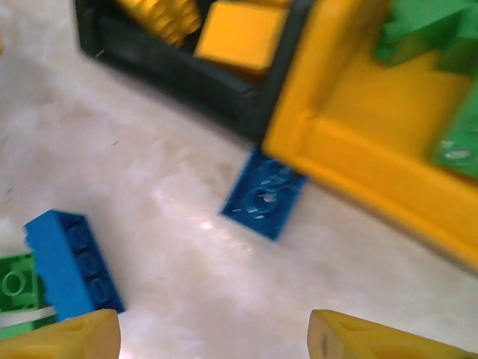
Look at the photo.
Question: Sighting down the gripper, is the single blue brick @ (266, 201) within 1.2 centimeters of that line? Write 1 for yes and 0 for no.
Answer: 0

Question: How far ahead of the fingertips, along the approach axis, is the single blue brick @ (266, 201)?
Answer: Roughly 7.7 centimeters

